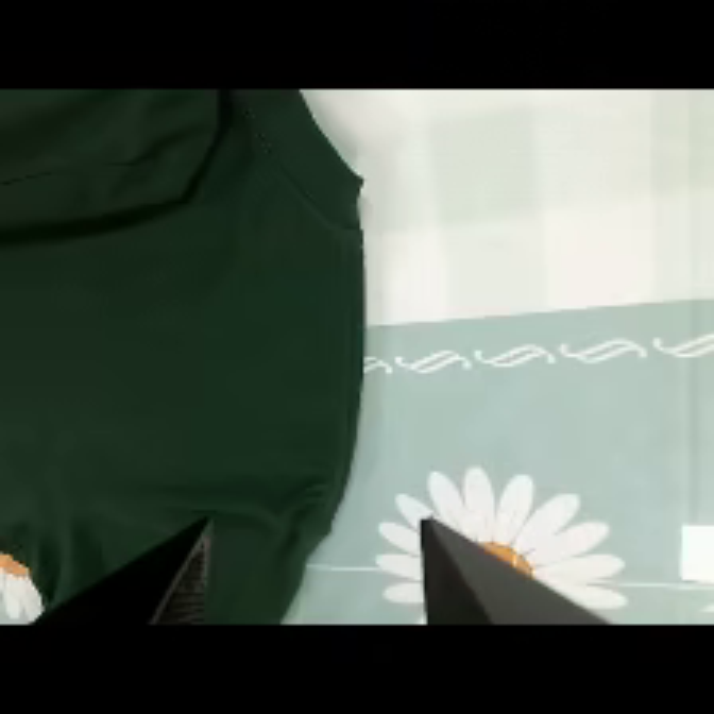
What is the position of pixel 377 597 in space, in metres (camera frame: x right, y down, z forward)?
(0.037, 0.109, 0.400)

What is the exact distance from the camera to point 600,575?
1.143 feet

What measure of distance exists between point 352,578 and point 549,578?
0.340ft

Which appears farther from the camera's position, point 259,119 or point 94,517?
point 94,517

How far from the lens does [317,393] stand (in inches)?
14.01

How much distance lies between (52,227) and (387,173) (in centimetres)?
17.3

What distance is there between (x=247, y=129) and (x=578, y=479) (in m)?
0.213

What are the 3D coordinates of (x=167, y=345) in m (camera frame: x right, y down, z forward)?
(-0.073, -0.027, 0.373)

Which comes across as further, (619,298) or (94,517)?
(94,517)

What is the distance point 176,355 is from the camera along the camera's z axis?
1.223ft

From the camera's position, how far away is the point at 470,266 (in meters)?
0.307

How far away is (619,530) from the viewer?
0.336m

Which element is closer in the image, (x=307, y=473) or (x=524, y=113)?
(x=524, y=113)

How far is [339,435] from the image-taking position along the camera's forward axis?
0.362 metres

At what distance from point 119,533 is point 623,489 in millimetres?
281

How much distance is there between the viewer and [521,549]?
0.357 m

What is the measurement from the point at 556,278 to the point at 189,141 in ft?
0.549

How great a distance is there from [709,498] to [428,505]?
12.3 centimetres

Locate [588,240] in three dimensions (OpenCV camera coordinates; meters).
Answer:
(0.109, -0.062, 0.288)

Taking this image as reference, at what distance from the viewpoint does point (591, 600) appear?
0.356 metres

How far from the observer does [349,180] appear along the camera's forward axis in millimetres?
306
